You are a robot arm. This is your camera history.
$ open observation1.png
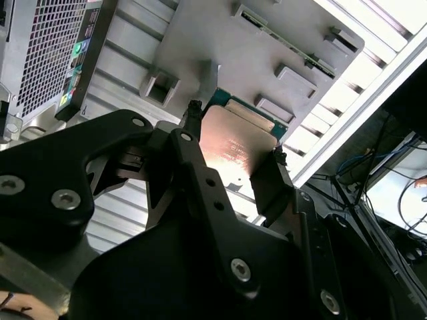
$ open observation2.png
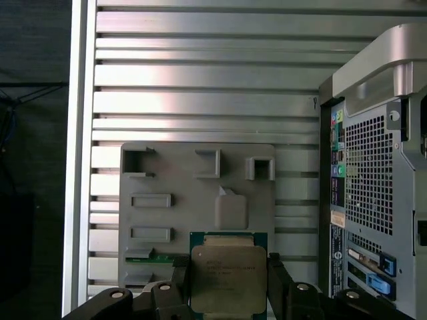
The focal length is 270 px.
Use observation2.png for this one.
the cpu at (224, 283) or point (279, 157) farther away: Point (279, 157).
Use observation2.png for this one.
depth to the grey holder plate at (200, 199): 37 cm.
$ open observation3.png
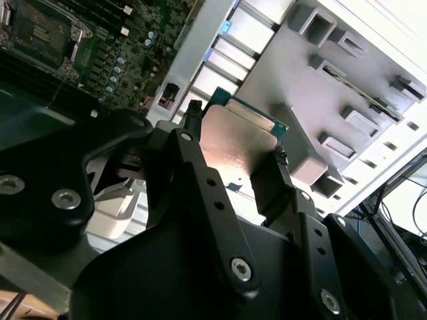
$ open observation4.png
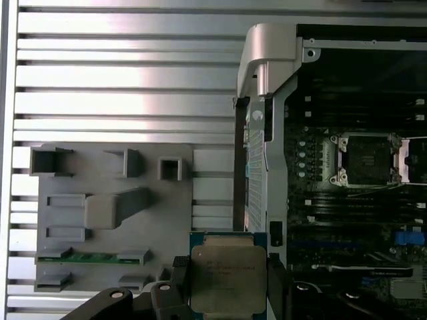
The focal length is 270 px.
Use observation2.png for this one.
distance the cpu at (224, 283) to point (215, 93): 29 cm.
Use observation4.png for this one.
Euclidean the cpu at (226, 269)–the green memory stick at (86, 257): 28 cm.
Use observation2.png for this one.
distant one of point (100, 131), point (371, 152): Point (100, 131).
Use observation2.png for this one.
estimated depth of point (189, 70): 38 cm.
